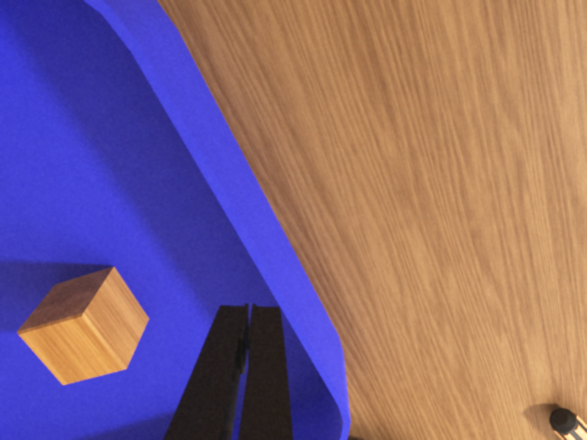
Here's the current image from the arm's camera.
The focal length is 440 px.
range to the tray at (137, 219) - 208 millimeters
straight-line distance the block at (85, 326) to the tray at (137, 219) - 52 millimeters
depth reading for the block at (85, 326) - 192 millimeters
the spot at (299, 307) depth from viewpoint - 191 millimeters
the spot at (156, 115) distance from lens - 184 millimeters
